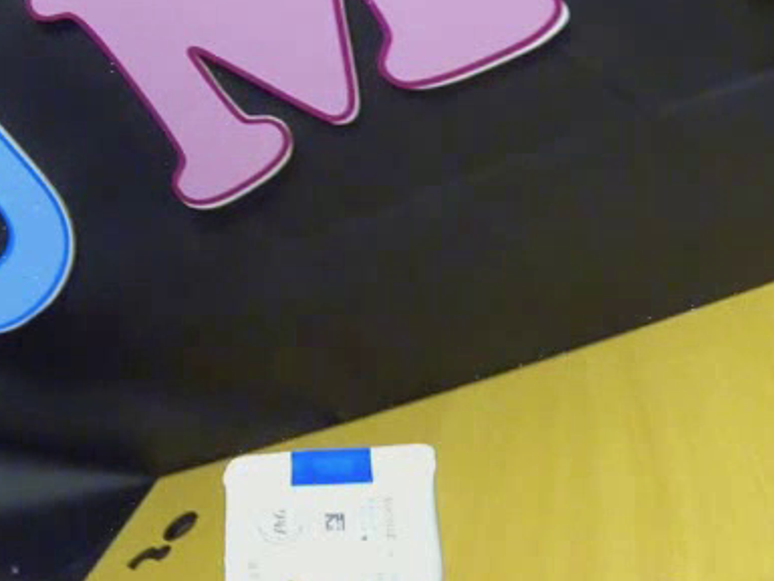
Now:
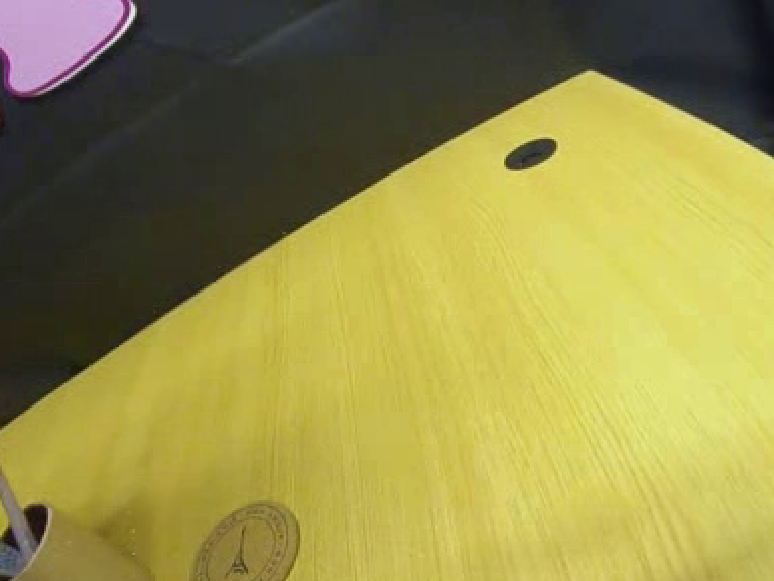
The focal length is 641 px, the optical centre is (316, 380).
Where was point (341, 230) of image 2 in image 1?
[726, 338]
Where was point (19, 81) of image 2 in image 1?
[398, 65]
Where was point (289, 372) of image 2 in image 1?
[691, 516]
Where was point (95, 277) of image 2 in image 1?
[413, 324]
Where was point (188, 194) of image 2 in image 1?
[559, 253]
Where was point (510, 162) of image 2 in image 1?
out of view
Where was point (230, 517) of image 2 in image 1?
out of view
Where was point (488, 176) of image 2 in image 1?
out of view
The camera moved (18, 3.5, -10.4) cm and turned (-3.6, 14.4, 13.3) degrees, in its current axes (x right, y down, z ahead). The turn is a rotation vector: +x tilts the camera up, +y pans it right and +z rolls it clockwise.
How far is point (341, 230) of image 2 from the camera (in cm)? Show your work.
In image 1: (726, 338)
Lens distortion: too large to triangulate
Depth by eye ≈ 64.6 cm
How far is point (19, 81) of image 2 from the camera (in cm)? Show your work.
In image 1: (398, 65)
Lens distortion: too large to triangulate
Depth by eye ≈ 53.3 cm
